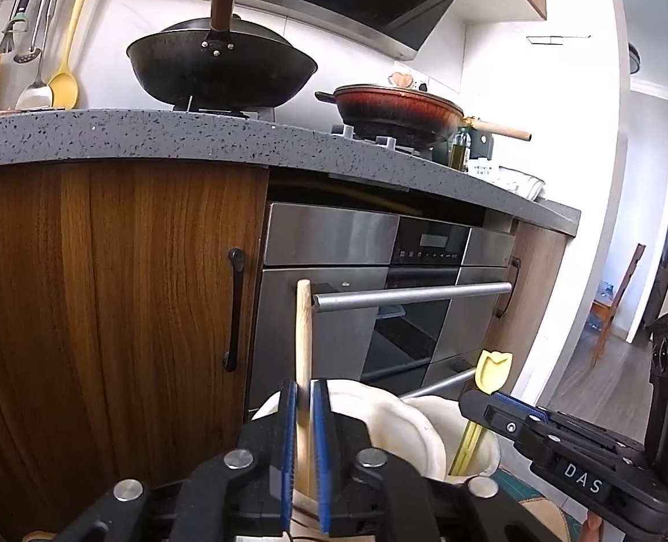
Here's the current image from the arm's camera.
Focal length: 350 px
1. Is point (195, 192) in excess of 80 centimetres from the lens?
No.
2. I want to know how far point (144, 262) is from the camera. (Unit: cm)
31.6 centimetres or so.
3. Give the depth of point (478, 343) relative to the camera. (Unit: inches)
Its depth is about 30.9 inches.
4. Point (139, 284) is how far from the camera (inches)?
Roughly 12.6 inches.
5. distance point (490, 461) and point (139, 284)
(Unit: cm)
Around 34.2 centimetres, point to point.
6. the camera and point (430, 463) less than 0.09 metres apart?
No.
